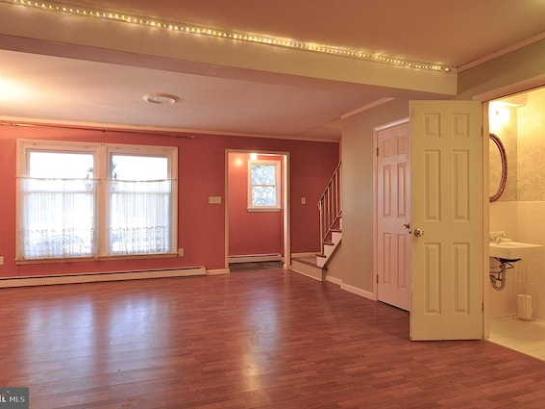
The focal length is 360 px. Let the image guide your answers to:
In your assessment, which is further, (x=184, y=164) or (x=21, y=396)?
(x=184, y=164)

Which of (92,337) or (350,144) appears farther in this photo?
(350,144)

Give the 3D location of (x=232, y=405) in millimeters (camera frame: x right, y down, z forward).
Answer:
(-240, 1191, 2149)

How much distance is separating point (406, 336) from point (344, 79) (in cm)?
236

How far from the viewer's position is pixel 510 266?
3.82 metres

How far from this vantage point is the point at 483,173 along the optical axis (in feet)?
10.7

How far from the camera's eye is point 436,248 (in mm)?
3225

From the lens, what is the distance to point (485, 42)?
2.91 metres

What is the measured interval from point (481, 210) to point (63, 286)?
5574 millimetres

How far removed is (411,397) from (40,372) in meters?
2.52

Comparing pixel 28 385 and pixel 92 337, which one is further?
pixel 92 337

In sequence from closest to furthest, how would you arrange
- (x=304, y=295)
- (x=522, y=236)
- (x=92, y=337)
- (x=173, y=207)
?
(x=92, y=337) < (x=522, y=236) < (x=304, y=295) < (x=173, y=207)

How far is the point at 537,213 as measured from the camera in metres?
3.83

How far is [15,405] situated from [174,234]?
4069 millimetres

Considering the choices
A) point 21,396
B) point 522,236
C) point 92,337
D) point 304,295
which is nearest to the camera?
point 21,396

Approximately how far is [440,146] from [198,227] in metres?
4.33

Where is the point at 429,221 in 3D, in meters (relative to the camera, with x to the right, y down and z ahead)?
(1.38, 0.15, 3.21)

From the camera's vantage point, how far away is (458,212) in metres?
3.24

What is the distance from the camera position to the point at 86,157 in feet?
19.0

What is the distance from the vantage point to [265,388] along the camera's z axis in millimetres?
2359

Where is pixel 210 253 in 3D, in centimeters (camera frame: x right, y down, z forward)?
(-111, 87, 646)

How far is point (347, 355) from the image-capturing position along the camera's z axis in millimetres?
2883

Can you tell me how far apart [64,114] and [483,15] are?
5191 millimetres
